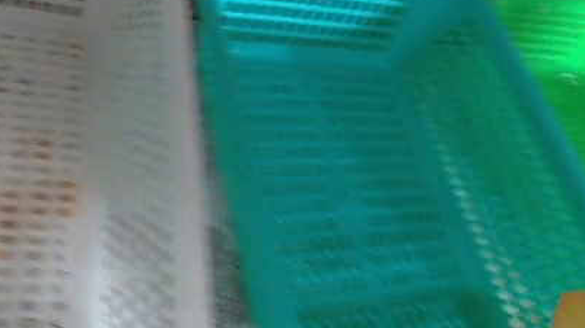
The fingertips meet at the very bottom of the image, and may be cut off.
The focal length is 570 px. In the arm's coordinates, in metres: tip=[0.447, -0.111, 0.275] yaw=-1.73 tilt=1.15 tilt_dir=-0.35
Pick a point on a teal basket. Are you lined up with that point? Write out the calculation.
Teal basket: pixel (417, 212)
Where the gripper would land if it went straight down: below the image
Error right in the image ≈ 0.235 m
Error up in the image ≈ 0.192 m
Image right, in the arm's axes = (cos(yaw), sin(yaw)) = (cos(-1.73), sin(-1.73)) = (-0.159, -0.987)
Image up, in the arm's axes = (-sin(yaw), cos(yaw)) = (0.987, -0.159)
Move = error right × image right + error up × image up = 0.235 × (-0.159, -0.987) + 0.192 × (0.987, -0.159) = (0.152, -0.262) m
Goal = tip + move = (0.447, -0.111) + (0.152, -0.262) = (0.599, -0.373) m
Distance to move = √(0.152² + (-0.262)²) = 0.303 m
Lined up (within 0.02 m)? 0.303 ≥ 0.02, so no
